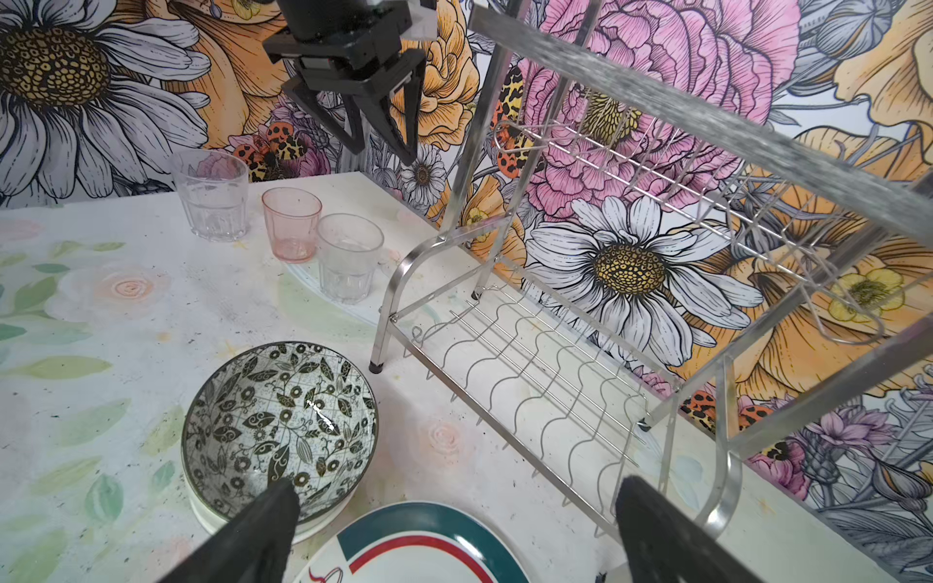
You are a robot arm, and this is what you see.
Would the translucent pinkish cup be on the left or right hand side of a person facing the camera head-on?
Right.
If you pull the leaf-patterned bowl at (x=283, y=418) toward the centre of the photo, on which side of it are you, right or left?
Right.
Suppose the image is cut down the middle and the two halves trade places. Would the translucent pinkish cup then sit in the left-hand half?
No.
